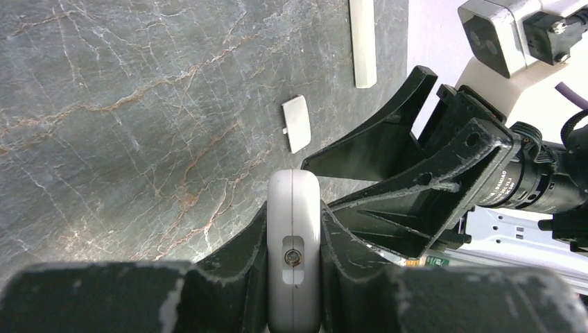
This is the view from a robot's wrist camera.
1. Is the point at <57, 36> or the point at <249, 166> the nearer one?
The point at <57, 36>.
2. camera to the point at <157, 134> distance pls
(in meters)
0.169 m.
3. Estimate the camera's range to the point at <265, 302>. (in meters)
0.087 m.
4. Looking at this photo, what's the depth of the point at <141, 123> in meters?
0.160 m.
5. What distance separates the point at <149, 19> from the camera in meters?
0.158 m.
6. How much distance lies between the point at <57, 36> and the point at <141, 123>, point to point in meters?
0.050 m.
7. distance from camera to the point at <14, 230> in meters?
0.120 m.
